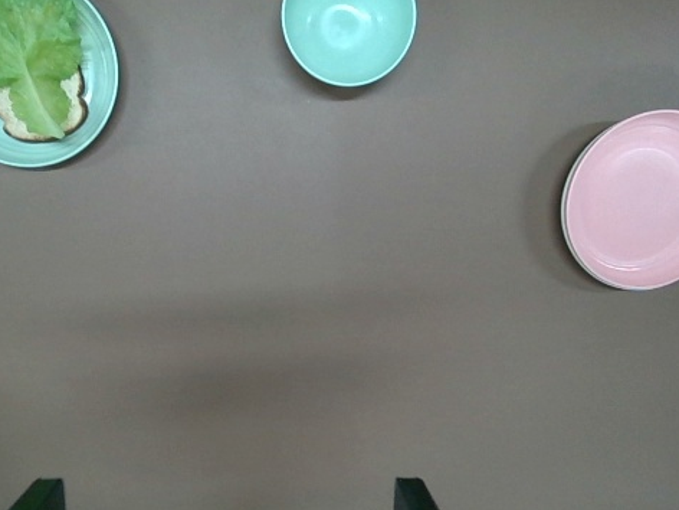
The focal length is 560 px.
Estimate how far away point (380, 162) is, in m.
0.626
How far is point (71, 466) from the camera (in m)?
0.682
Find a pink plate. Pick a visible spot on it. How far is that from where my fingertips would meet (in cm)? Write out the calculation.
Where the fingertips would meet: at (231, 491), depth ≈ 16.4 cm
Pink plate: at (643, 198), depth ≈ 63.1 cm
Ahead = object depth − fingertip depth = 63.1 − 16.4 = 46.7 cm
Right of the fingertips ≈ 44.2 cm
Down from the fingertips ≈ -15.6 cm
Straight-line distance = √(ahead² + right² + down²) = √(46.7² + 44.2² + (-15.6)²) = 66.2 cm
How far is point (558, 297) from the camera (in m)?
0.657
